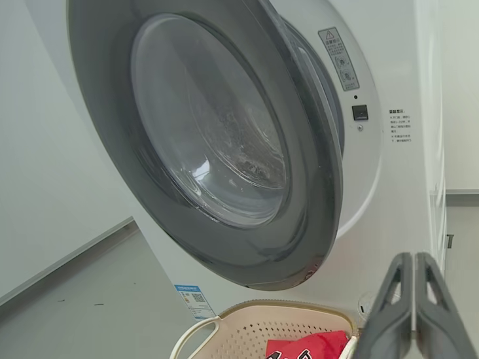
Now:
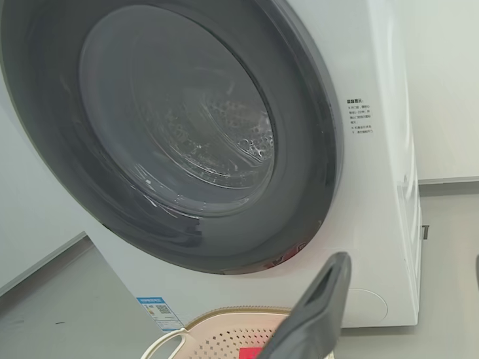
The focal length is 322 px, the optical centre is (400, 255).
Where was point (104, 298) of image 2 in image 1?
[140, 284]
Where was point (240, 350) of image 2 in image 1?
[268, 341]
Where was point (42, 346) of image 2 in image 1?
[80, 325]
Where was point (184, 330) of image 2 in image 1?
[218, 318]
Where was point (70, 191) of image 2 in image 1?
[125, 181]
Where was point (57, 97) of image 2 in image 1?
[121, 94]
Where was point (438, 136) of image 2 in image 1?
[467, 148]
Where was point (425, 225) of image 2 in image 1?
[449, 235]
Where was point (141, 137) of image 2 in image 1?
[194, 136]
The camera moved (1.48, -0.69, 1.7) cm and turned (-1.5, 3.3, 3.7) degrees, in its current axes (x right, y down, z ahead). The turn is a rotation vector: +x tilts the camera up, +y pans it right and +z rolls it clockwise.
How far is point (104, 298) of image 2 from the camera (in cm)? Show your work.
Same point in image 1: (140, 284)
Lens distortion: too large to triangulate
Depth by eye ≈ 90.0 cm
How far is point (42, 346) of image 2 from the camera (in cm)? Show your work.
Same point in image 1: (80, 325)
Lens distortion: too large to triangulate
Depth by eye ≈ 76.0 cm
